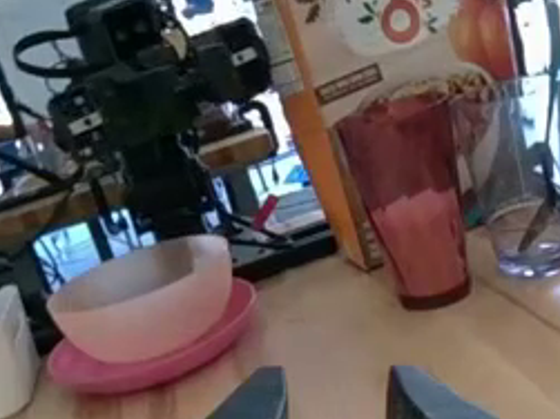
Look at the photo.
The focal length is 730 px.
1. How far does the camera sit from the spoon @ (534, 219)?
Approx. 0.560 m
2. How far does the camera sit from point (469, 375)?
Approx. 0.461 m
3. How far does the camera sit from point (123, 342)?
Approx. 0.570 m
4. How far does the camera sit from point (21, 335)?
Approx. 0.657 m
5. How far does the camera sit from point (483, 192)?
Approx. 0.571 m
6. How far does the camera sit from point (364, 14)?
Approx. 0.651 m
